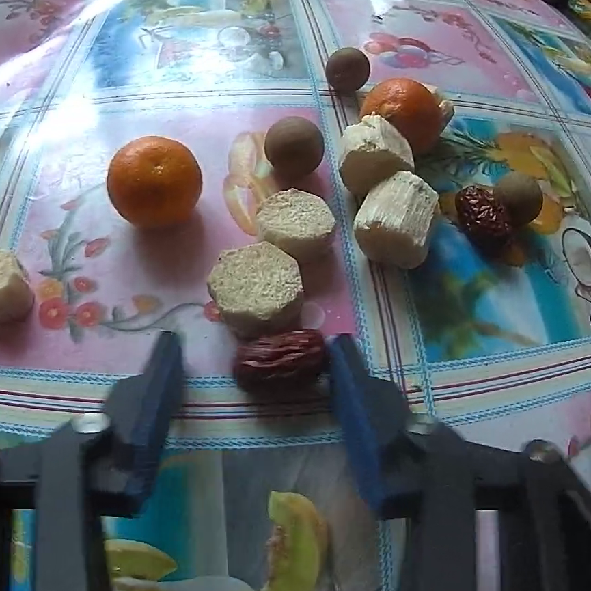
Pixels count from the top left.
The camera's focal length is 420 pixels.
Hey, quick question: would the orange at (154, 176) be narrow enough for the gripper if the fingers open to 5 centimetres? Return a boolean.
True

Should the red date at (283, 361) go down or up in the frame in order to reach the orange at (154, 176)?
Up

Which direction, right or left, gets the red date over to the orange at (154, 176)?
Left

